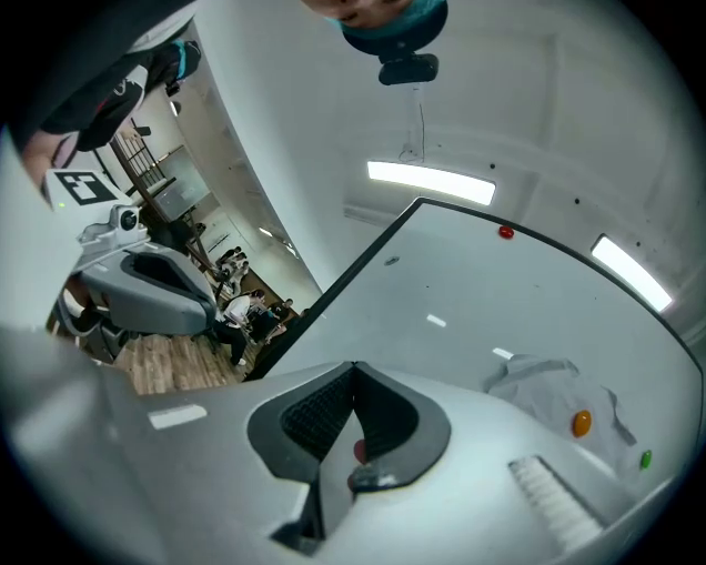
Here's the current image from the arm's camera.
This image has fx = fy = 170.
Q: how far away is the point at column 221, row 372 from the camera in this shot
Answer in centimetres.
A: 179.3
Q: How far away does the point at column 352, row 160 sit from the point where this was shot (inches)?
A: 99.2
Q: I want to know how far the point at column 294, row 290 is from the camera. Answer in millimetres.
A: 4642
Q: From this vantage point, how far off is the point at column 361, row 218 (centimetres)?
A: 326.4
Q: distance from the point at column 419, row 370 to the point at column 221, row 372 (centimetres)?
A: 273.3
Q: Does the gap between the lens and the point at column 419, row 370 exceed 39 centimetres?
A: No.
